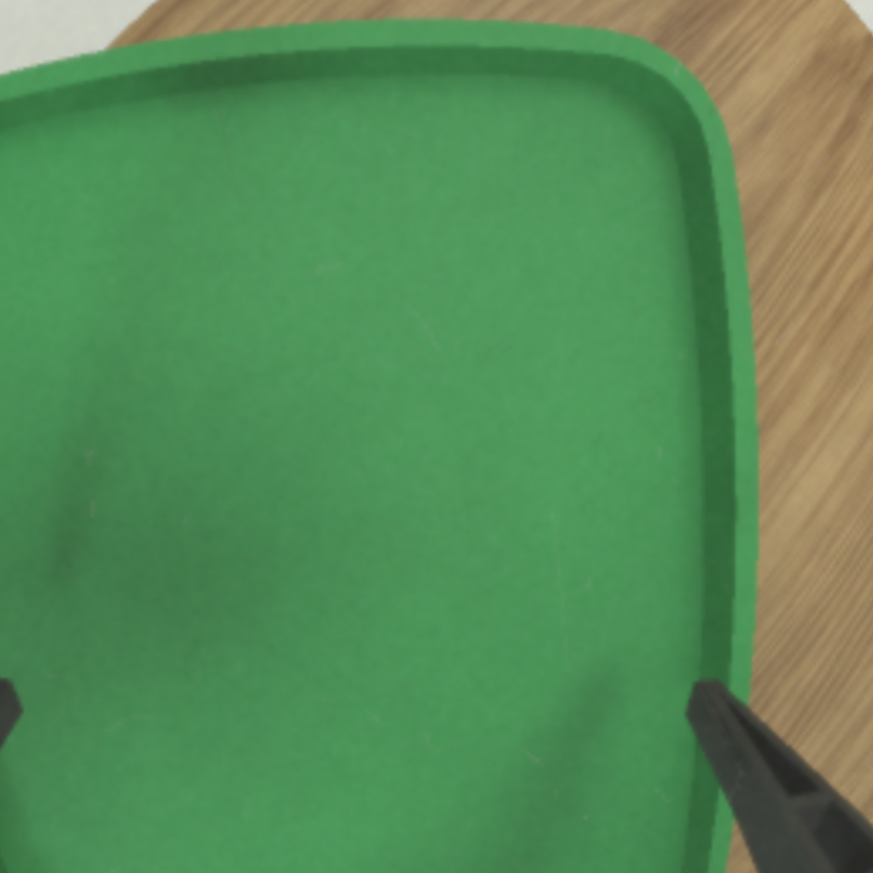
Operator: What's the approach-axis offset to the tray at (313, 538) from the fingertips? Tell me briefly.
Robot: Looks like 2.2 centimetres.
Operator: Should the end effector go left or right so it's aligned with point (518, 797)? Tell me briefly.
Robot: My answer: right.
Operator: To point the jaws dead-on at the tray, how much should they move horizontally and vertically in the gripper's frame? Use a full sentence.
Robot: Move the gripper 0.4 centimetres to the left and 1.8 centimetres up.
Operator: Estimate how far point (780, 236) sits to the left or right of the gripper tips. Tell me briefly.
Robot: Roughly 8.4 centimetres to the right.
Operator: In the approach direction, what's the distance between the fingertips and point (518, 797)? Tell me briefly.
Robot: Estimated 1.3 centimetres.
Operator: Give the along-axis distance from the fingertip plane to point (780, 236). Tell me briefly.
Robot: About 4.9 centimetres along the axis.
